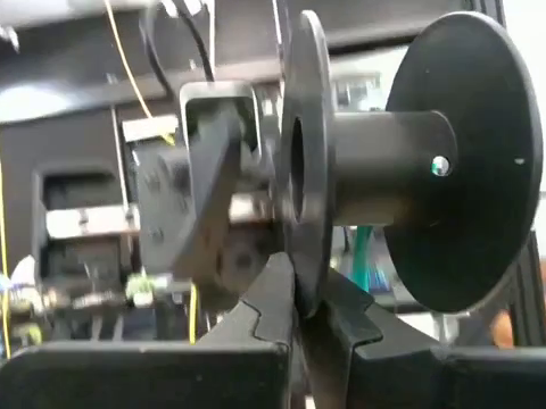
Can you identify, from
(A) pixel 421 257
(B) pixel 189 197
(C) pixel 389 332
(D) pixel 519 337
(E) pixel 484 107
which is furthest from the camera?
(D) pixel 519 337

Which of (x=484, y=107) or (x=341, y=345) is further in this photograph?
(x=484, y=107)

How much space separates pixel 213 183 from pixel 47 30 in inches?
164.98

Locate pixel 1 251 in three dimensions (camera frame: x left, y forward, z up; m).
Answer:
(2.553, 3.283, -0.444)

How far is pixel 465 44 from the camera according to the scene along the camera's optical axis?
0.293ft

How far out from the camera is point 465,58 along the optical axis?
0.090m

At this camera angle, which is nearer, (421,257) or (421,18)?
(421,257)

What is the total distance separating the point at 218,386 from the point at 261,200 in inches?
5.93

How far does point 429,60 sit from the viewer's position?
10.2cm

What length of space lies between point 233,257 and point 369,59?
13.206 feet

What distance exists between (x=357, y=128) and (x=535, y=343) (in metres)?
0.604

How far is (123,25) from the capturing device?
3389mm

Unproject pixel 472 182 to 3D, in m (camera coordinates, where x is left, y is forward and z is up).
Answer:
(-0.047, 0.089, 0.005)

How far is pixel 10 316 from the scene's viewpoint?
1812 mm

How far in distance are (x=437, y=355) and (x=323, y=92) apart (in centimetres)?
5.4

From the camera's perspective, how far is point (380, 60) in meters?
3.790

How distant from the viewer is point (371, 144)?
96mm

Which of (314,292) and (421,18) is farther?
(421,18)

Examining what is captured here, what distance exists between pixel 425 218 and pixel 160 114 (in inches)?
140.52

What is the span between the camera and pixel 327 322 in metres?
0.071

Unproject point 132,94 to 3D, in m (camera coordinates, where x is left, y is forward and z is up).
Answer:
(1.320, 3.379, 1.029)

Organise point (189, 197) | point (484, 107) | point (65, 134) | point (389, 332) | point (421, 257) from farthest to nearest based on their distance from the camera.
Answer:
point (65, 134) → point (189, 197) → point (421, 257) → point (484, 107) → point (389, 332)

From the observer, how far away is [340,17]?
11.516 feet
